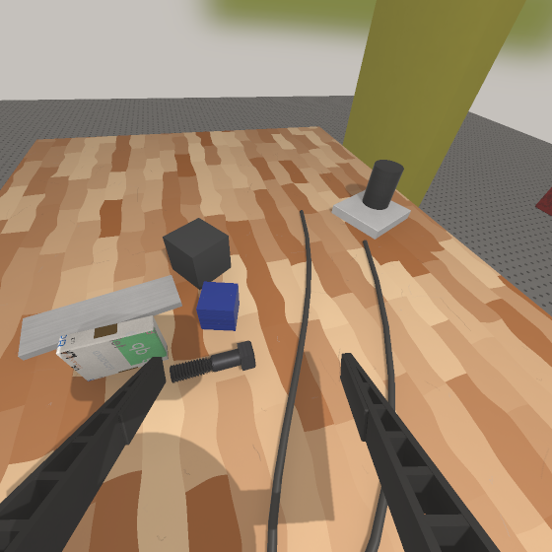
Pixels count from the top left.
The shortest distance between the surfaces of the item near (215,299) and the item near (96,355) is 2.7 centimeters.
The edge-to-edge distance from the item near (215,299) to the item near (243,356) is 1.6 centimeters.
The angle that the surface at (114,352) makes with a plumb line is 0 deg.
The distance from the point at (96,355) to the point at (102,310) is 6.0 centimeters.
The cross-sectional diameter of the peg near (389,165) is 3.3 centimeters.
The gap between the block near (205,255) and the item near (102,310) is 0.7 centimeters.
